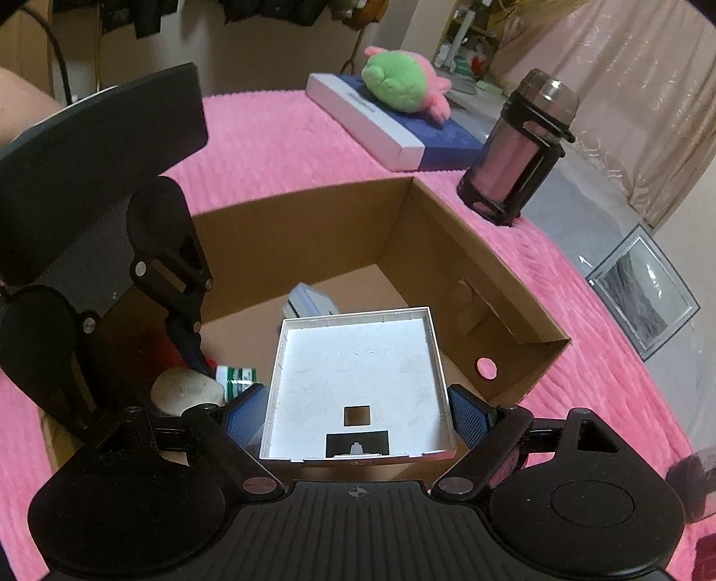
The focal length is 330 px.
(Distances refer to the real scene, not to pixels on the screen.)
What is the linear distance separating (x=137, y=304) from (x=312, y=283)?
182 mm

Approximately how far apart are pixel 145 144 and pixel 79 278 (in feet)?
0.247

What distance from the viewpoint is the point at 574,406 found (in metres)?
0.327

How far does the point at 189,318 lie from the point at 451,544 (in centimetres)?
18.4

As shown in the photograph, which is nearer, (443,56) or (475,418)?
(475,418)

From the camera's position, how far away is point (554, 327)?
8.89 inches

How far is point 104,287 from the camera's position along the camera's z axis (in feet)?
0.393

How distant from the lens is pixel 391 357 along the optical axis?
0.501ft

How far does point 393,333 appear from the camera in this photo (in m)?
0.164

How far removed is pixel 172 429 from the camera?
7.9 centimetres

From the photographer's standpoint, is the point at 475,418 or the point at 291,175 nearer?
the point at 475,418

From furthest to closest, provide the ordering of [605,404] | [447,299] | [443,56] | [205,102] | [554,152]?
[443,56] → [205,102] → [554,152] → [605,404] → [447,299]

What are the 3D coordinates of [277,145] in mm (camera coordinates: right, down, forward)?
(-127, -267, 497)

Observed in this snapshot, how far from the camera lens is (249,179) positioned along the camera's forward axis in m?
0.423

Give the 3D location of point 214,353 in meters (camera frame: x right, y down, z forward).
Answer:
(-0.123, 0.041, 0.277)

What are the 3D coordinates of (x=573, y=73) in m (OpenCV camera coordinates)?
(1.225, -1.307, 1.218)

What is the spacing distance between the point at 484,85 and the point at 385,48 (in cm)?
71.1

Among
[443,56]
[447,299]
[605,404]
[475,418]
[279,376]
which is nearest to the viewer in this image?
[475,418]

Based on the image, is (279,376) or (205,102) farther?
(205,102)

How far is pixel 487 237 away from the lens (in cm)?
49.6

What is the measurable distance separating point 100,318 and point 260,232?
154 millimetres

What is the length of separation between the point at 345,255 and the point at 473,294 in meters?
0.137

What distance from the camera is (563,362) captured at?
0.365 m
